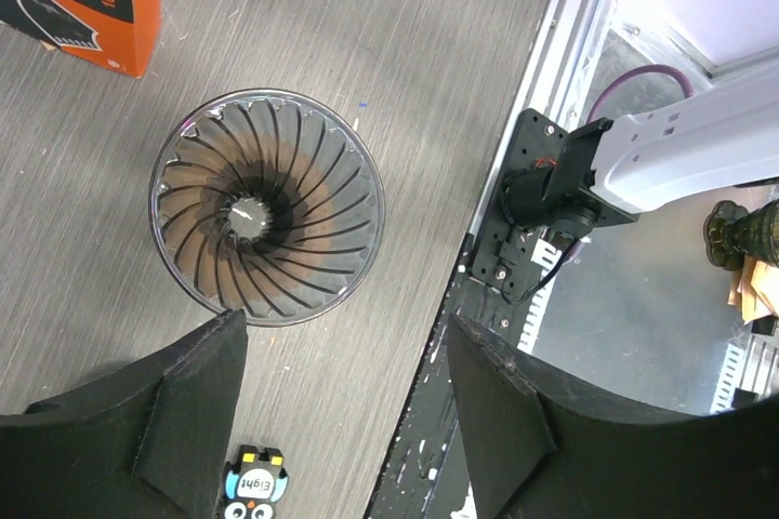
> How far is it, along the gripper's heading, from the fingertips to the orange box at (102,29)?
22.9 cm or so.
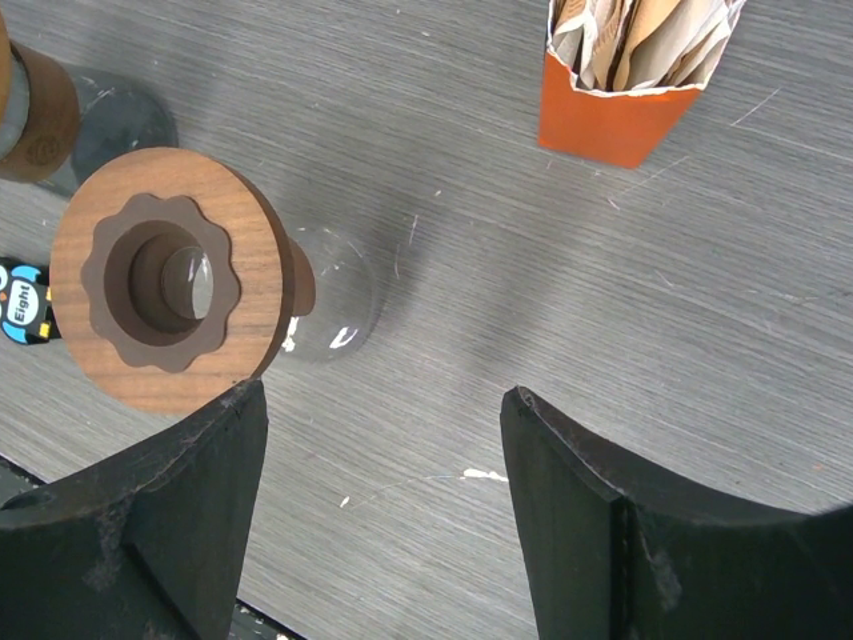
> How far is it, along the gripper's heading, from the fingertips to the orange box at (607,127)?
13.3 cm or so.
